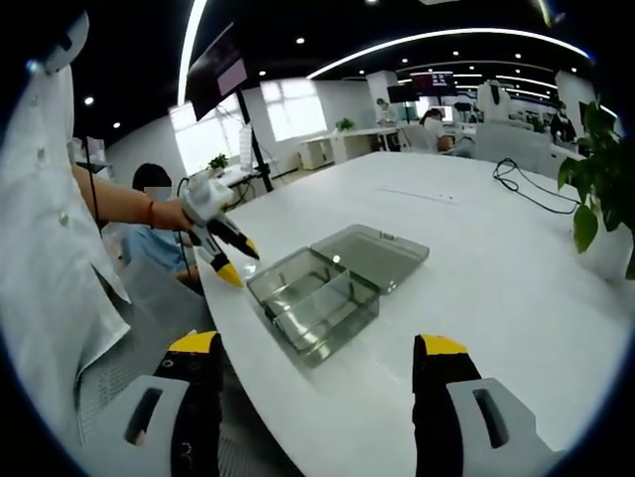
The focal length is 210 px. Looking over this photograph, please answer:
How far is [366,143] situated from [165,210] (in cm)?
441.0

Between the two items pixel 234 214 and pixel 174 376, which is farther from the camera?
pixel 234 214

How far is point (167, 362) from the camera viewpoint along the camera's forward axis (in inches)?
3.60

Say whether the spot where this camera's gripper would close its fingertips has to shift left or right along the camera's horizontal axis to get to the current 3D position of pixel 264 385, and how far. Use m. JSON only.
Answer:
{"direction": "left", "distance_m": 0.066}

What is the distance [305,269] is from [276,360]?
0.17 metres

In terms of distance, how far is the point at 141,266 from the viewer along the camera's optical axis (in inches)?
9.99

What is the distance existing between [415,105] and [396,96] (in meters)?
0.40

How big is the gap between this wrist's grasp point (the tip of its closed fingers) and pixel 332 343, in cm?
9.5

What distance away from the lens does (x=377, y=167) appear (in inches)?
35.71

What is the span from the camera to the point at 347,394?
6.80 inches

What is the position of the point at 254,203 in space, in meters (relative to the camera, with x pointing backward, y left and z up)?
(-0.854, 0.270, 0.169)

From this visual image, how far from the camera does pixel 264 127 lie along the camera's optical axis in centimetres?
458.7

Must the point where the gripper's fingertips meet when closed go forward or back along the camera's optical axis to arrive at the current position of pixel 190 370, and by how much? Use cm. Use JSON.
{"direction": "back", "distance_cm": 3.5}

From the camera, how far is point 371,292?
9.72 inches

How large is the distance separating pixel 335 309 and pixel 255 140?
3.345ft

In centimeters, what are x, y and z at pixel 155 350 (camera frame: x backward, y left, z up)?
(-17.0, 19.5, -12.8)

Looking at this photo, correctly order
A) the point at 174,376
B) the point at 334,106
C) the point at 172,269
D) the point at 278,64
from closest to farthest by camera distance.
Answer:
the point at 174,376 < the point at 172,269 < the point at 278,64 < the point at 334,106

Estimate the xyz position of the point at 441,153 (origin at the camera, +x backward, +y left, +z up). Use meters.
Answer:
(-1.807, -1.306, 0.950)

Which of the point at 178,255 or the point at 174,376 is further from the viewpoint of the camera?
the point at 178,255

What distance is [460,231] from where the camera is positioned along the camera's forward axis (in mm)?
352

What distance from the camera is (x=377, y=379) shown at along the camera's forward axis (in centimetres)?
17.9

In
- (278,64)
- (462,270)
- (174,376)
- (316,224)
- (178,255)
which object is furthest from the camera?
(278,64)

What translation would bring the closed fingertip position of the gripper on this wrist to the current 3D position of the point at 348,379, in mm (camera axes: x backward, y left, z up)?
(-63, -29, -83)

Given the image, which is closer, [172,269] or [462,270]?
[462,270]

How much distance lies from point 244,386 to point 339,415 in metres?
0.12

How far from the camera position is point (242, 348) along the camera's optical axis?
0.25 m

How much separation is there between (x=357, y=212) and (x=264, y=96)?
5453mm
